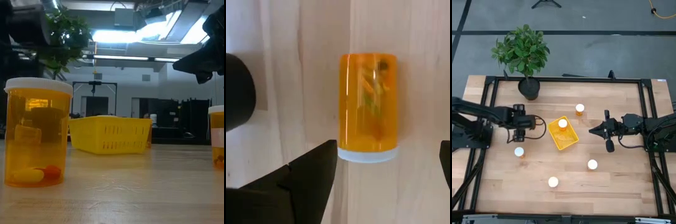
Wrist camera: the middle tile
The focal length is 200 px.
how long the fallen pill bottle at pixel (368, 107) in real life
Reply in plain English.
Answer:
close to 65 mm
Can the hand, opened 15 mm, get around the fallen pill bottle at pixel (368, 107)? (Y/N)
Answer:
N
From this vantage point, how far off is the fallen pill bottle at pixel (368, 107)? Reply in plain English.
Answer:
120 mm from the camera.
